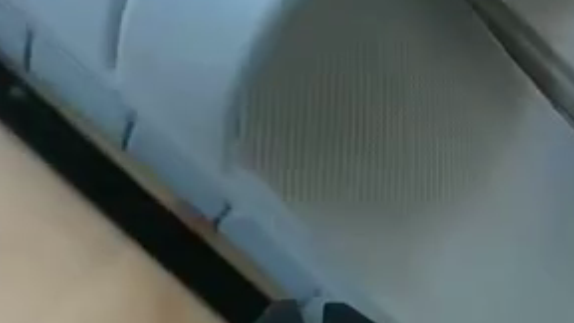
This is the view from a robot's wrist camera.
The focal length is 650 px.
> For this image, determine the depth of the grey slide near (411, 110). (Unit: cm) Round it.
About 16 centimetres.
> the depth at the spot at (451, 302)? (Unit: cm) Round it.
About 14 centimetres.
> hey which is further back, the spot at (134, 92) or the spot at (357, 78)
The spot at (357, 78).
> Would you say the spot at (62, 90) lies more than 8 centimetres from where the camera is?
Yes.
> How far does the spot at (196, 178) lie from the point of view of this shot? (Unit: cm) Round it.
About 13 centimetres.
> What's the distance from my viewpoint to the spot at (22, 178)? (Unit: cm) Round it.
About 12 centimetres.
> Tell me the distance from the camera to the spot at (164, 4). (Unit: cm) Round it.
About 11 centimetres.
